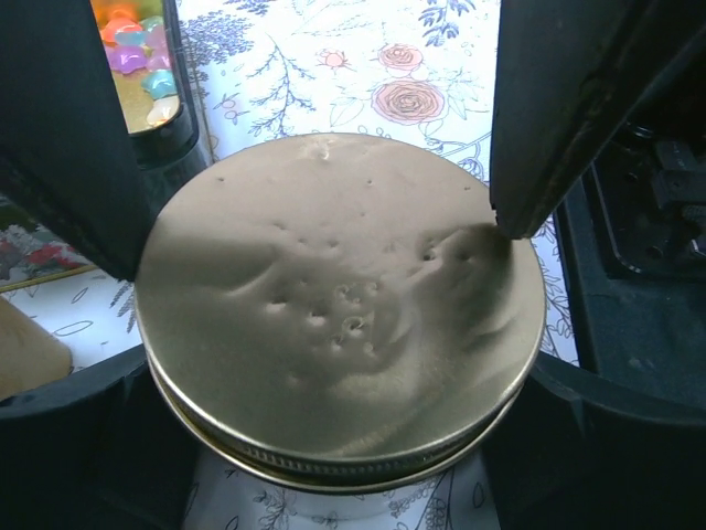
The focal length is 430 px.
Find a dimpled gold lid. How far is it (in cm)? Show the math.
Position in the image: (339, 308)
Edges: (137, 310), (543, 287)
Size in pixels = sqrt((543 - 137)^2 + (310 - 287)^2) = 407 px
Actual size: about 7.8 cm
Distance from the camera = focal length * actual size / size in pixels = 430 * 7.8 / 407 = 8.2 cm
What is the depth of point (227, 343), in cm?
7.6
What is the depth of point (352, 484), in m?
0.073
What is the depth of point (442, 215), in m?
0.095
